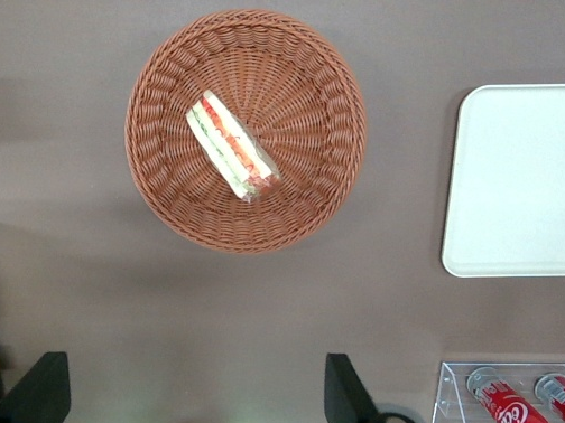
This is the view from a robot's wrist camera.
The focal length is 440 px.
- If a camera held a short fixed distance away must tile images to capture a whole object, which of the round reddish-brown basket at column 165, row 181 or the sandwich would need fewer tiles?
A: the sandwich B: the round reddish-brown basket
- A
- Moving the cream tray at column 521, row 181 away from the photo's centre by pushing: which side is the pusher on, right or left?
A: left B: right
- A
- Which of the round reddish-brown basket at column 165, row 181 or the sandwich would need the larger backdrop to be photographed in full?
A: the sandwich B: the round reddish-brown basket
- B
